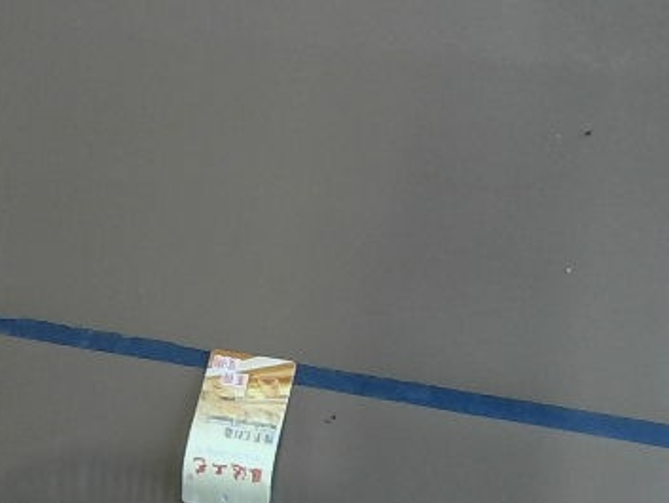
### Let me know the depth of the spot at (379, 150).
0.417 meters

### How far is the spot at (84, 456) from the spot at (370, 230)?
0.175 meters

### Quick one: depth of the spot at (154, 69)?
0.454 meters

### Between the spot at (29, 131) and the spot at (450, 464), what's the distance?
0.270 meters

### How far away does the spot at (84, 456) sit from the point where this was shot?
0.430 meters

